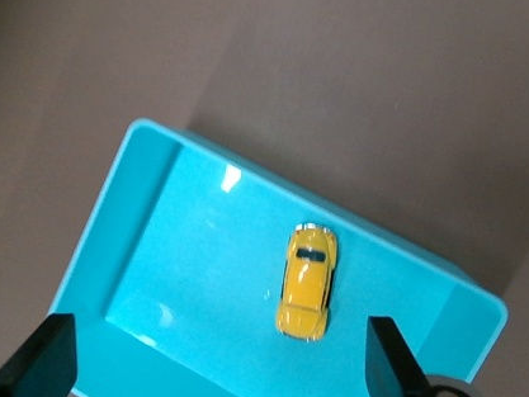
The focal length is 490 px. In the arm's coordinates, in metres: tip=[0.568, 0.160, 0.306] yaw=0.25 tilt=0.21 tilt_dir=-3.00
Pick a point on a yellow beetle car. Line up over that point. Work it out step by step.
Yellow beetle car: at (311, 255)
Going straight down, the gripper lands at: (301, 202)
Offset right in the image: about 0.002 m
Offset up in the image: about -0.058 m
Image right, in the arm's axes = (cos(yaw), sin(yaw)) = (cos(0.25), sin(0.25)) = (0.969, 0.247)
Image up, in the arm's axes = (-sin(yaw), cos(yaw)) = (-0.247, 0.969)
Move = offset right * image right + offset up * image up = 0.002 * (0.969, 0.247) + (-0.058) * (-0.247, 0.969) = (0.016, -0.056) m
Target = tip + move = (0.568, 0.160) + (0.016, -0.056) = (0.584, 0.104) m
Length of the move = sqrt(0.016^2 + (-0.056)^2) = 0.058 m
Lined up before the move (within 0.02 m)? 0.058 >= 0.02, so no
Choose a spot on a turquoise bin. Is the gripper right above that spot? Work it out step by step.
Turquoise bin: at (170, 287)
Going straight down, the gripper lands at: (301, 202)
Offset right in the image: about -0.145 m
Offset up in the image: about -0.106 m
Image right, in the arm's axes = (cos(yaw), sin(yaw)) = (cos(0.25), sin(0.25)) = (0.969, 0.247)
Image up, in the arm's axes = (-sin(yaw), cos(yaw)) = (-0.247, 0.969)
Move = offset right * image right + offset up * image up = -0.145 * (0.969, 0.247) + (-0.106) * (-0.247, 0.969) = (-0.114, -0.139) m
Target = tip + move = (0.568, 0.160) + (-0.114, -0.139) = (0.454, 0.021) m
Length of the move = sqrt((-0.114)^2 + (-0.139)^2) = 0.180 m
Lined up (within 0.02 m)? 0.180 >= 0.02, so no
